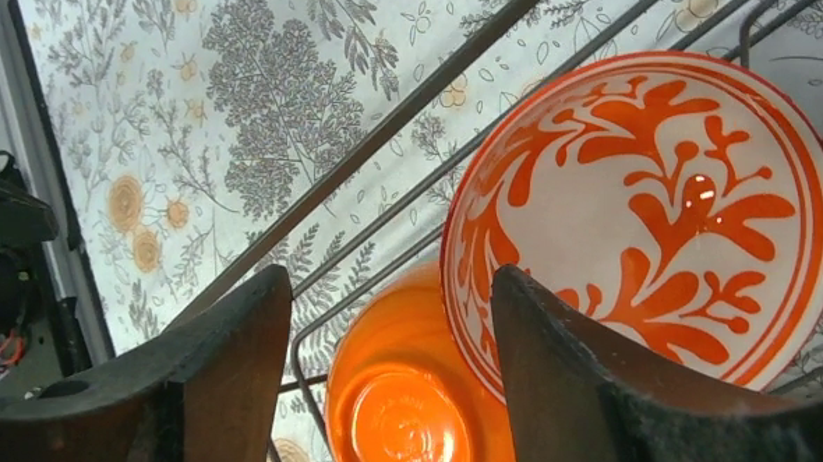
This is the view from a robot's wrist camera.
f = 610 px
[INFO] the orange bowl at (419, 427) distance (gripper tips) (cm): 7.9
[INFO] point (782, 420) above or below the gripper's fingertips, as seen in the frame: below
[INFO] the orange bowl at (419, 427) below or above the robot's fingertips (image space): below
